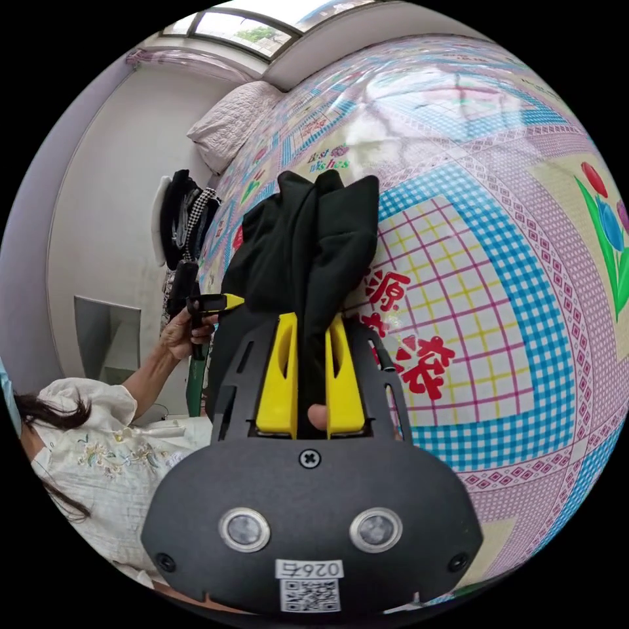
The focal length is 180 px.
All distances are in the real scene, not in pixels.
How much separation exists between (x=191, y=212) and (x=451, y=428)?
156.2cm

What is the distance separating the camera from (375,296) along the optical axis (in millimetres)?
188

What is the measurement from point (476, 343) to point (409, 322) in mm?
64

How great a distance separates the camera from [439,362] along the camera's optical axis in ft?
0.441

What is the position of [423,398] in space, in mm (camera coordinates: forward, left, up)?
(138, -98, -70)

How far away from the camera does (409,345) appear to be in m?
0.156

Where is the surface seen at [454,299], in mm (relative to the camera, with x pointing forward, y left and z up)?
(133, -123, 17)

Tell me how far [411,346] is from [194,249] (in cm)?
152.0

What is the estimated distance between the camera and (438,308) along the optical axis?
143mm

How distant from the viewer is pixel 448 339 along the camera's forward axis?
0.133 m

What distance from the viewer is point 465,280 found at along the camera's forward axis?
12.7 centimetres

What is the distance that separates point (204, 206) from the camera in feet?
3.382

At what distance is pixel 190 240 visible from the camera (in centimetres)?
110.5

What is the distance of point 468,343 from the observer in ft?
0.394

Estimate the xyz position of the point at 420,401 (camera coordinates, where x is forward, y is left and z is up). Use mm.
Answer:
(139, -95, -74)

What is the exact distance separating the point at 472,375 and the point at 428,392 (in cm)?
4.1
